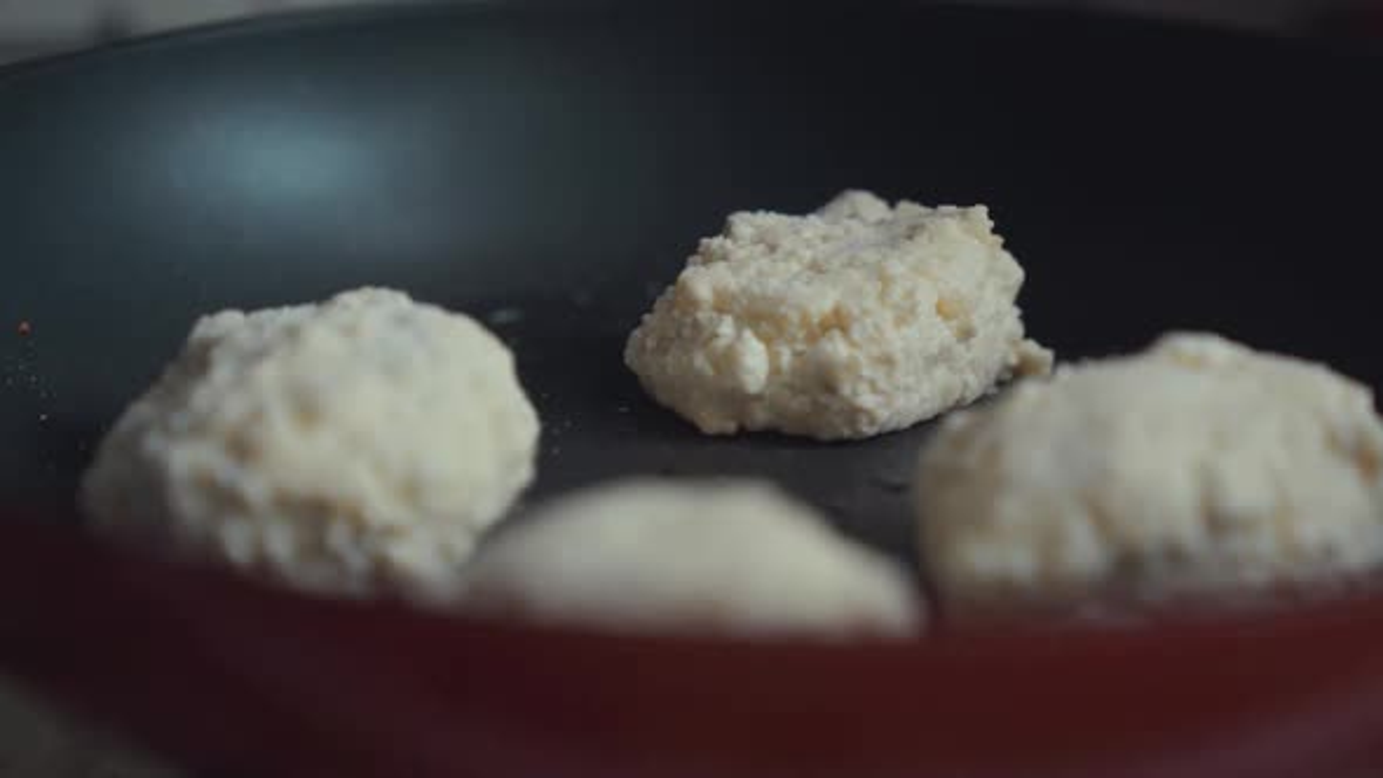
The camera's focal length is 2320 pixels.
Query: I'd like the real length of the flour-coated dough ball seen at 690,563, please. Answer in metres. Leave out the unit.
Result: 0.060
